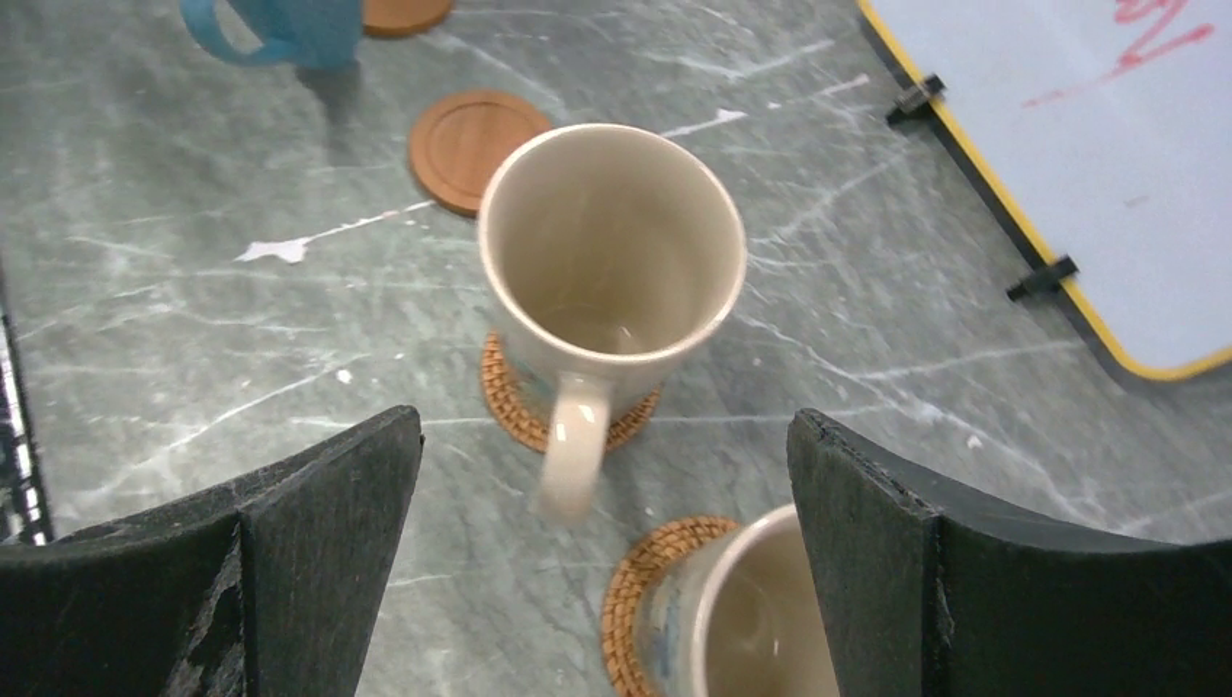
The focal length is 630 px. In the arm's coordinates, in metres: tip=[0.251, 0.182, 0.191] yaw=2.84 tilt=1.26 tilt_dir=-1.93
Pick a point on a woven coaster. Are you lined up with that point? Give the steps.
Woven coaster: at (635, 574)
Going straight down, the gripper lands at: (578, 470)
Gap right in the image ≈ 0.042 m
Gap up in the image ≈ -0.026 m
Image right, in the arm's axes = (cos(yaw), sin(yaw)) = (cos(2.84), sin(2.84)) = (-0.955, 0.297)
Image up, in the arm's axes = (-sin(yaw), cos(yaw)) = (-0.297, -0.955)
Move = gap right · image right + gap up · image up = 0.042 · (-0.955, 0.297) + (-0.026) · (-0.297, -0.955) = (-0.032, 0.037) m
Goal = tip + move = (0.251, 0.182) + (-0.032, 0.037) = (0.219, 0.219) m
Distance to move = √((-0.032)² + 0.037²) = 0.049 m
Lined up (within 0.02 m)? 0.049 ≥ 0.02, so no
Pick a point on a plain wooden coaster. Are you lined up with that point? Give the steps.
Plain wooden coaster: at (477, 124)
Going straight down, the gripper lands at: (578, 470)
Gap right in the image ≈ -0.058 m
Gap up in the image ≈ 0.232 m
Image right, in the arm's axes = (cos(yaw), sin(yaw)) = (cos(2.84), sin(2.84)) = (-0.955, 0.297)
Image up, in the arm's axes = (-sin(yaw), cos(yaw)) = (-0.297, -0.955)
Move = gap right · image right + gap up · image up = -0.058 · (-0.955, 0.297) + 0.232 · (-0.297, -0.955) = (-0.014, -0.239) m
Goal = tip + move = (0.251, 0.182) + (-0.014, -0.239) = (0.237, -0.057) m
Distance to move = √((-0.014)² + (-0.239)²) = 0.239 m
Lined up (within 0.02 m)? 0.239 ≥ 0.02, so no
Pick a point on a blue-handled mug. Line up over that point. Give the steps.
Blue-handled mug: at (314, 32)
Going straight down, the gripper lands at: (578, 470)
Gap right in the image ≈ -0.140 m
Gap up in the image ≈ 0.239 m
Image right, in the arm's axes = (cos(yaw), sin(yaw)) = (cos(2.84), sin(2.84)) = (-0.955, 0.297)
Image up, in the arm's axes = (-sin(yaw), cos(yaw)) = (-0.297, -0.955)
Move = gap right · image right + gap up · image up = -0.140 · (-0.955, 0.297) + 0.239 · (-0.297, -0.955) = (0.063, -0.270) m
Goal = tip + move = (0.251, 0.182) + (0.063, -0.270) = (0.314, -0.088) m
Distance to move = √(0.063² + (-0.270)²) = 0.277 m
Lined up before moving (within 0.02 m)? 0.277 ≥ 0.02, so no
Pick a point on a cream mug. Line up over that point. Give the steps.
Cream mug: at (613, 253)
Going straight down, the gripper lands at: (578, 470)
Gap right in the image ≈ 0.018 m
Gap up in the image ≈ 0.110 m
Image right, in the arm's axes = (cos(yaw), sin(yaw)) = (cos(2.84), sin(2.84)) = (-0.955, 0.297)
Image up, in the arm's axes = (-sin(yaw), cos(yaw)) = (-0.297, -0.955)
Move = gap right · image right + gap up · image up = 0.018 · (-0.955, 0.297) + 0.110 · (-0.297, -0.955) = (-0.050, -0.100) m
Goal = tip + move = (0.251, 0.182) + (-0.050, -0.100) = (0.201, 0.082) m
Distance to move = √((-0.050)² + (-0.100)²) = 0.112 m
Lined up before moving (within 0.02 m)? 0.112 ≥ 0.02, so no
